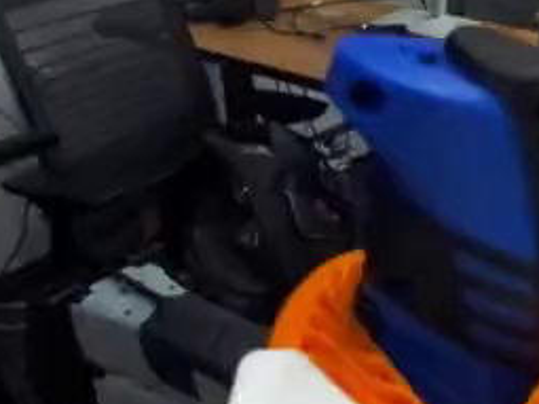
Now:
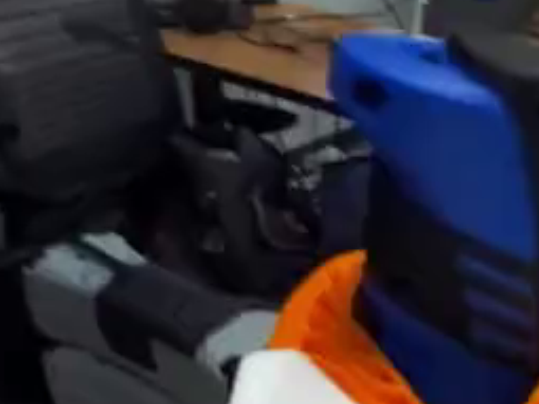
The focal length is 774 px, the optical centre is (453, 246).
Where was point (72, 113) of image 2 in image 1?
[108, 113]
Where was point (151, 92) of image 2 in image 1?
[183, 89]
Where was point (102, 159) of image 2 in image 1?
[139, 158]
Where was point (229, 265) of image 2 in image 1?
[266, 257]
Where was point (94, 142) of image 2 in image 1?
[130, 141]
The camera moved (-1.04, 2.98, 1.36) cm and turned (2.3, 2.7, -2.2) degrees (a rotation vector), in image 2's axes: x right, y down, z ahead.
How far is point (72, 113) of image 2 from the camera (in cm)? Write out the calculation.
Same point in image 1: (108, 113)
Lens distortion: small
Without the rotation = (108, 113) rotated by (-2.3, -2.7, 2.2) degrees = (71, 128)
Parallax in y = 128 - 113 = 15 px
Pixels from centre = 128 - 246 = -118 px
Depth = (focal length · move down - pixels from centre · move ahead) / parallax = (774 · 2.98 - (-118) · 1.36) / 15 = (2306.52 - (-160.48)) / 15 = 2467 / 15 = 164.5 cm
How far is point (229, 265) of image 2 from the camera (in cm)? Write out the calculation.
Same point in image 1: (266, 257)
Lens distortion: small
Without the rotation = (266, 257) rotated by (-2.3, -2.7, 2.2) degrees = (226, 280)
Parallax in y = 280 - 265 = 15 px
Pixels from centre = 280 - 246 = 34 px
Depth = (focal length · move down - pixels from centre · move ahead) / parallax = (774 · 2.98 - 34 · 1.36) / 15 = (2306.52 - 46.24) / 15 = 2260.28 / 15 = 150.7 cm
